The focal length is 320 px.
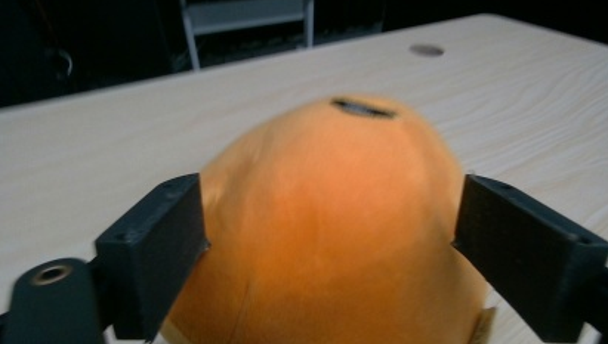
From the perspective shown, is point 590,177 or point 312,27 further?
point 312,27

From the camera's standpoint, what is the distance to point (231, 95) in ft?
1.188

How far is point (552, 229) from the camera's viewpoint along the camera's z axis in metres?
0.066

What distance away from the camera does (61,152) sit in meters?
0.283

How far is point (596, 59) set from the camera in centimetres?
43.7

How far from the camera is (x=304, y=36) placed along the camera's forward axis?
2242 millimetres

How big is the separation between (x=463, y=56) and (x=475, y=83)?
8.5 centimetres

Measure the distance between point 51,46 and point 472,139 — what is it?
190.7cm

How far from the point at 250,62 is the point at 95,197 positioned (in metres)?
0.267

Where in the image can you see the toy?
(329,229)

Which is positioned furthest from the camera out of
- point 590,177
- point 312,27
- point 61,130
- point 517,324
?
point 312,27

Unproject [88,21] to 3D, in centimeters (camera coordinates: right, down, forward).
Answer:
(-98.5, -68.8, 144.0)

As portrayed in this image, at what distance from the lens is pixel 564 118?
326mm

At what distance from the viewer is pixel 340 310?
0.085 meters

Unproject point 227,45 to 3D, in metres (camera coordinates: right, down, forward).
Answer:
(-0.547, -0.904, 2.265)

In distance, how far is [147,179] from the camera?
0.841ft

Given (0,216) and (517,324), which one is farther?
(0,216)

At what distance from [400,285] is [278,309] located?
0.110 ft
